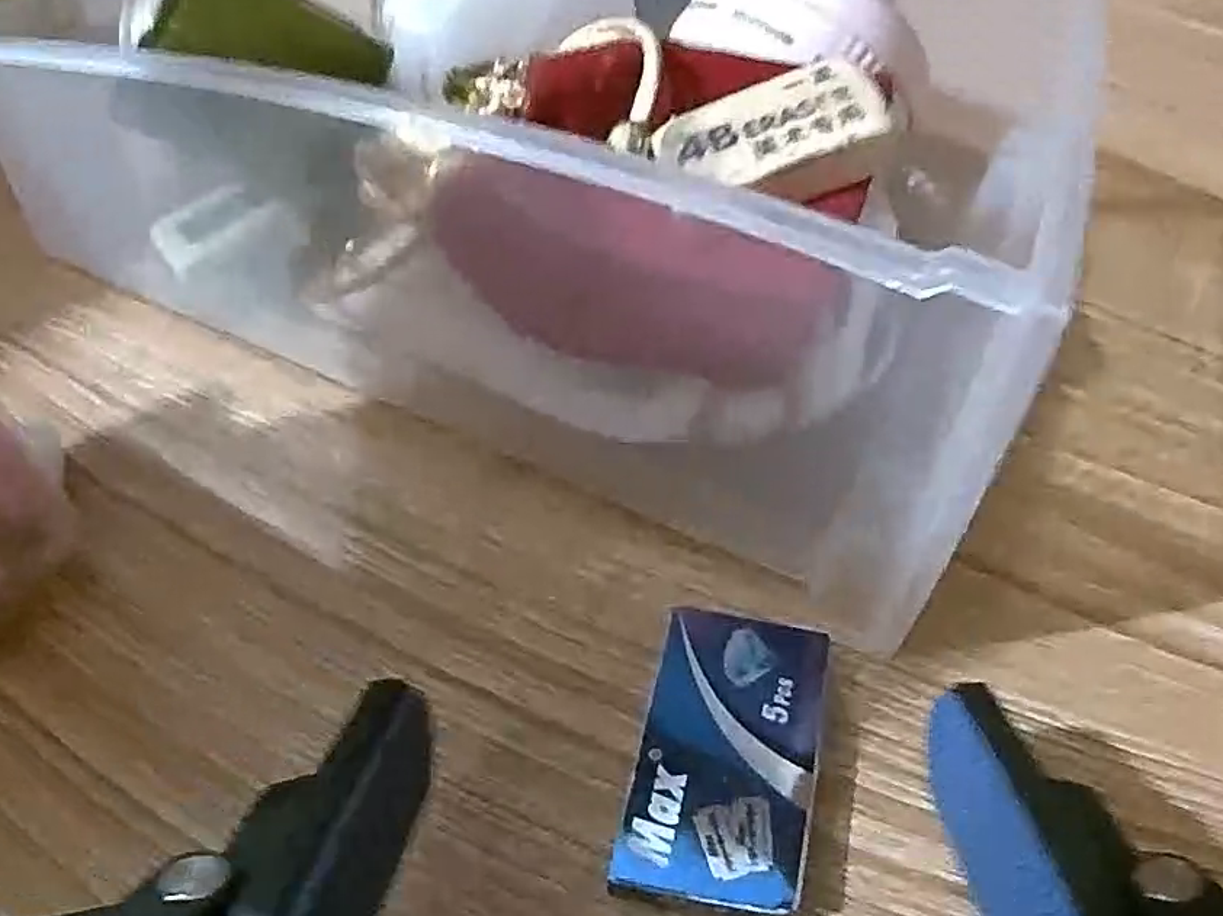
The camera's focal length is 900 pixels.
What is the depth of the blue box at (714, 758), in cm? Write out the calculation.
Real size ≈ 2.6 cm
Edge pixels: (641, 747), (815, 775)
Size in the image = √((815 − 641)² + (775 − 747)²) = 176 px
Distance from the camera = focal length × real size / size in the image = 900 × 2.6 / 176 = 13.3 cm
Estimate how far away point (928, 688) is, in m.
0.144
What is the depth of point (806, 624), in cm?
15.1
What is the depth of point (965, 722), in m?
0.103
